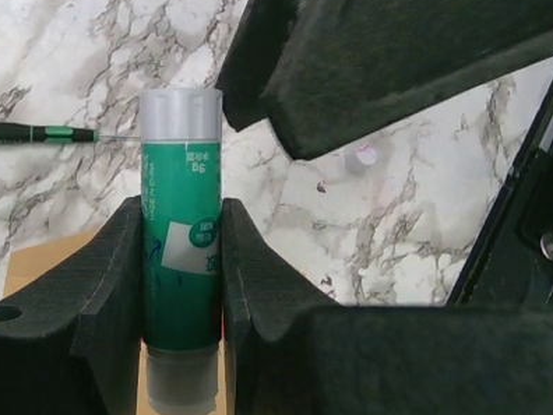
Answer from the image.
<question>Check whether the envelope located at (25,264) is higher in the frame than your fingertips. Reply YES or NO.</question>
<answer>NO</answer>
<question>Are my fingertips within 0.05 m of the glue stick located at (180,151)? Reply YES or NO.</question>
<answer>YES</answer>
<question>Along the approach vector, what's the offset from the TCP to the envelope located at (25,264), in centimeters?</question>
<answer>10.0</answer>
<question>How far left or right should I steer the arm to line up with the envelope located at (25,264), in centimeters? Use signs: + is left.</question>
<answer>+12.3</answer>
